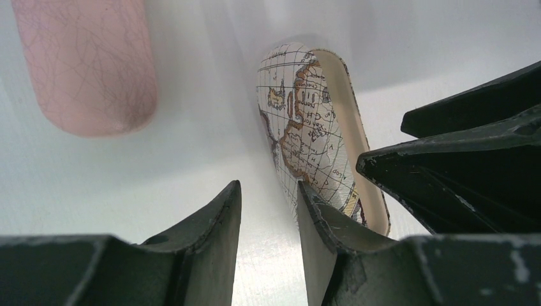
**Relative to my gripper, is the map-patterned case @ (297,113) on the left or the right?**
Right

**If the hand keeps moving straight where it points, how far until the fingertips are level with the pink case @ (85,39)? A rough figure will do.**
About 6 centimeters

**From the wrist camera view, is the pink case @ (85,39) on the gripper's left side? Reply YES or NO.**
YES

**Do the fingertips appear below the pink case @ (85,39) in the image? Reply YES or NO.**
YES

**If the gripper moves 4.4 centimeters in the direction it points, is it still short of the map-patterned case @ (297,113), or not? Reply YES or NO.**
NO

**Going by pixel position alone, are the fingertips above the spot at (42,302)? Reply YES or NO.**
YES

